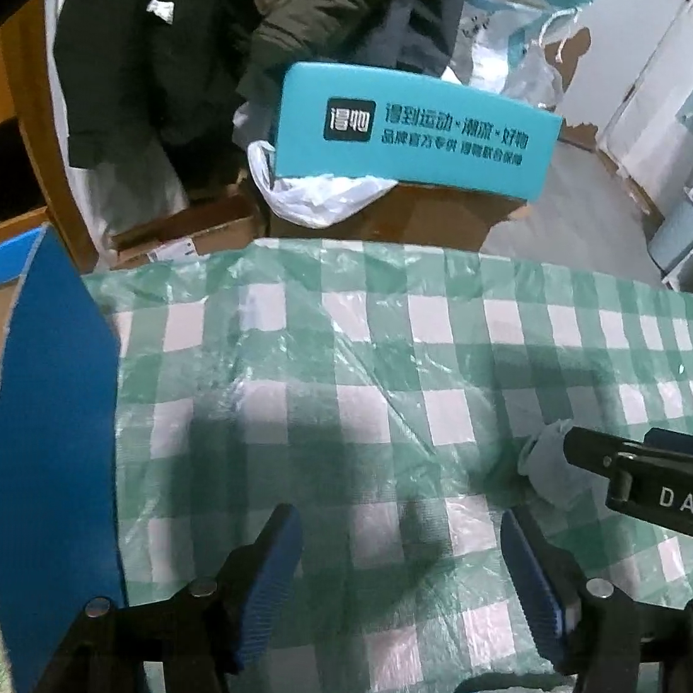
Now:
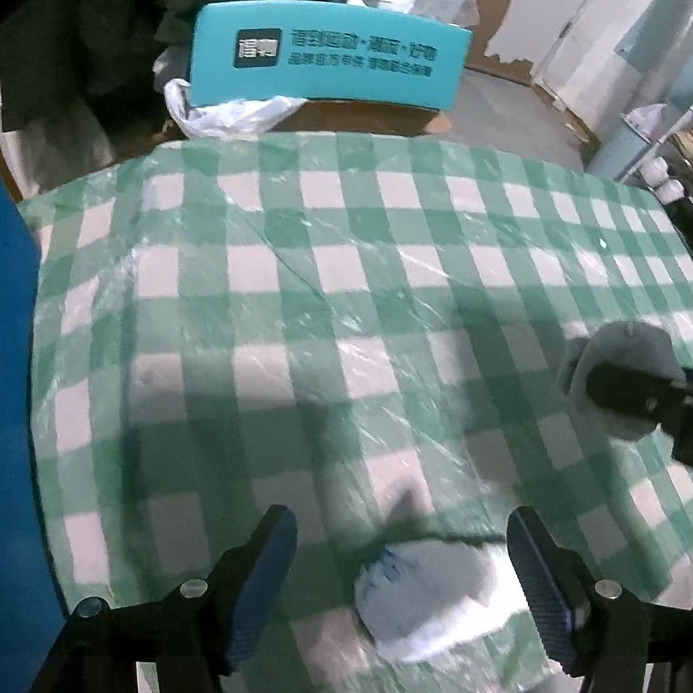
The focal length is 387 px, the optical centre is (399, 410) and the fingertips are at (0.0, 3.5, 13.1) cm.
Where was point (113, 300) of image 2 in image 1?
[215, 434]
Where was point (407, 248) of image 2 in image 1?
[511, 392]
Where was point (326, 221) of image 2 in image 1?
[436, 360]
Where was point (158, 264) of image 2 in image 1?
[264, 403]
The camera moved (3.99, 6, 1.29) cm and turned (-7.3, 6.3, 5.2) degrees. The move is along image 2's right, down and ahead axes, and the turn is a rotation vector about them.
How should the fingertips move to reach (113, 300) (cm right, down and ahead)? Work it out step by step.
Match in image 1: (215, 434)
Lens distortion: too large to triangulate
Estimated depth ~ 16.3 cm
Right of the camera ~ -15.7 cm
Down from the camera ~ -6.0 cm
Offset = (right, down, depth) - fingertips = (-15.7, -6.0, 16.3) - (0.0, 3.5, 13.1) = (-15.7, -9.5, 3.2) cm
Would the fingertips close on that exact spot? no
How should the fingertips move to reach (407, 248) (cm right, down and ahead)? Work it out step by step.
Match in image 1: (511, 392)
Lens distortion: too large to triangulate
Estimated depth ~ 24.9 cm
Right of the camera ~ 0.5 cm
Down from the camera ~ -11.2 cm
Offset = (right, down, depth) - fingertips = (0.5, -11.2, 24.9) - (0.0, 3.5, 13.1) = (0.5, -14.7, 11.8) cm
Would the fingertips close on that exact spot? no
